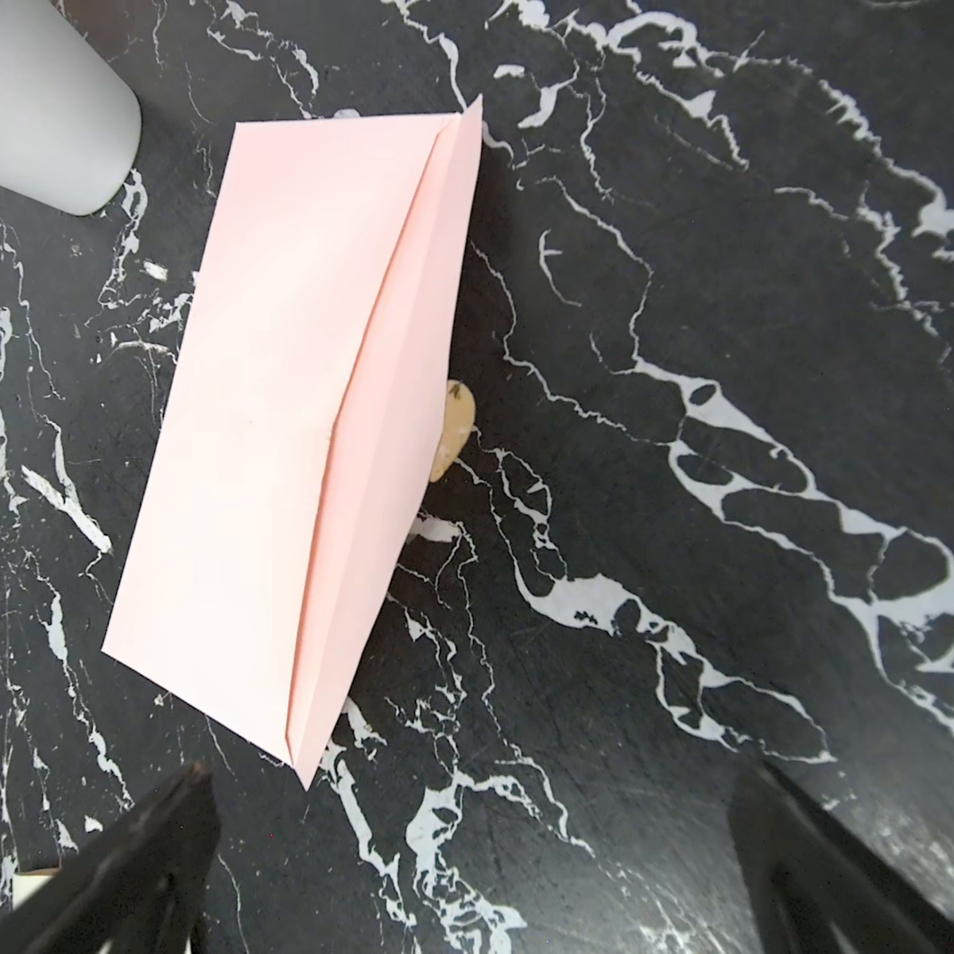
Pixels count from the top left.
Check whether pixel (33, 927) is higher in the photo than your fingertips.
No.
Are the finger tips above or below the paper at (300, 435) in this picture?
Below.
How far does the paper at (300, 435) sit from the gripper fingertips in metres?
~0.142 metres.
